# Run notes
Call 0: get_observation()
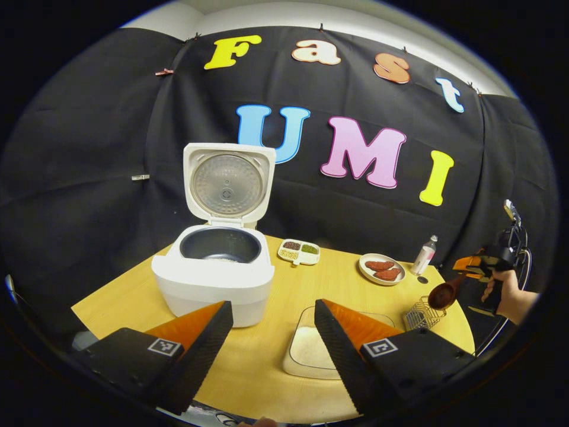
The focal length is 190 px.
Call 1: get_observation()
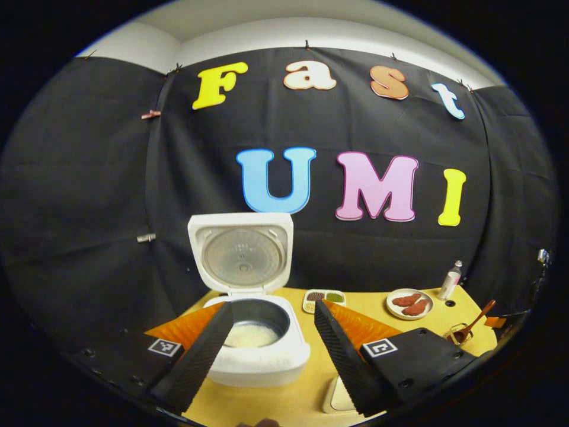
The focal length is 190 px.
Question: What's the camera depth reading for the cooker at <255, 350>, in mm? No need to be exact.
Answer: 249 millimeters.

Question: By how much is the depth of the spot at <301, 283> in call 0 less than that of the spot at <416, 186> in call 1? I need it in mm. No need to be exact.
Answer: 109 millimeters.

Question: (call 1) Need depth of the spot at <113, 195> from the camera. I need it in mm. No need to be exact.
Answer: 597 millimeters.

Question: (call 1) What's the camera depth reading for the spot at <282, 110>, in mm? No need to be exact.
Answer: 712 millimeters.

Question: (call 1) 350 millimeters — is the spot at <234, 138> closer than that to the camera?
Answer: No.

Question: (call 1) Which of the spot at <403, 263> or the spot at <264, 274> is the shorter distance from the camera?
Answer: The spot at <264, 274>.

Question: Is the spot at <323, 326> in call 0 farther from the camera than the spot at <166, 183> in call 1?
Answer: No.

